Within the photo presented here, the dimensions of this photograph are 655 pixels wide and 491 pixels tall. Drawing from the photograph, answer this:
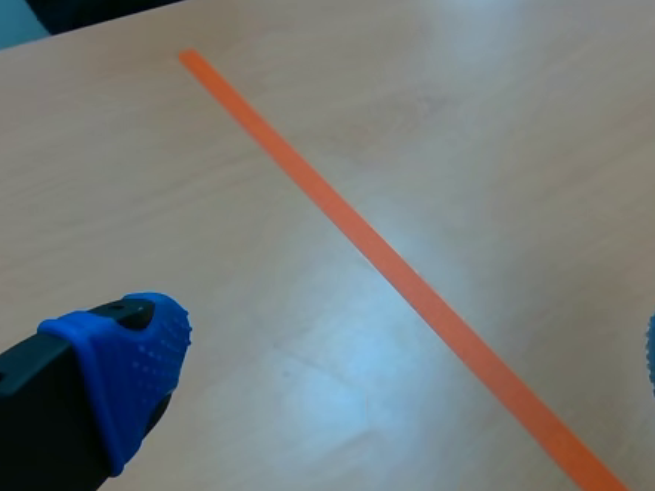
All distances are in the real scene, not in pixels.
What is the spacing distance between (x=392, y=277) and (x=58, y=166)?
26.3 centimetres

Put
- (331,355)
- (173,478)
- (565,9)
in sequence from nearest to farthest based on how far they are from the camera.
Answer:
1. (173,478)
2. (331,355)
3. (565,9)

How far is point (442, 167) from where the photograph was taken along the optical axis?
43.6 centimetres

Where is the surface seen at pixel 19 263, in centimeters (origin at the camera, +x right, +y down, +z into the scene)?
(-19.8, 1.3, 39.0)

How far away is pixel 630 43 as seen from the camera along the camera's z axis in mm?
534

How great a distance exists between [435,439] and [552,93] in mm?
327

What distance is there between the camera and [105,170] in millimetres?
445

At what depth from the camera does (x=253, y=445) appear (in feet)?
1.00

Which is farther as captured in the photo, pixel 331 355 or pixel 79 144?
pixel 79 144

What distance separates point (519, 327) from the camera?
34.6 cm

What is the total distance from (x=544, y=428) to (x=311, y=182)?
233mm

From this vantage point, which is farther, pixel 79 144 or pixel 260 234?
pixel 79 144

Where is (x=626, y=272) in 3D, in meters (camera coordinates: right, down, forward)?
(0.197, 0.018, 0.369)

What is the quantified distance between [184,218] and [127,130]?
0.11m

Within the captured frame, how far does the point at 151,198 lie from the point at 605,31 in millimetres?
440

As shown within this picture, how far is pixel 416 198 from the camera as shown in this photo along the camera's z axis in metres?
0.42

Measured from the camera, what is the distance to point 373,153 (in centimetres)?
44.9

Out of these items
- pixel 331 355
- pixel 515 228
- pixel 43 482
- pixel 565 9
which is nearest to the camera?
pixel 43 482

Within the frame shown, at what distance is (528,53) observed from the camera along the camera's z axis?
1.725ft

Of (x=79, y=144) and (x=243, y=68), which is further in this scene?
(x=243, y=68)

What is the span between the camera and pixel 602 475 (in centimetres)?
28.5

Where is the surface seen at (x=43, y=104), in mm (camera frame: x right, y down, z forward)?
(-229, -113, 498)

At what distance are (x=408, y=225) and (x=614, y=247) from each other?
0.461 feet
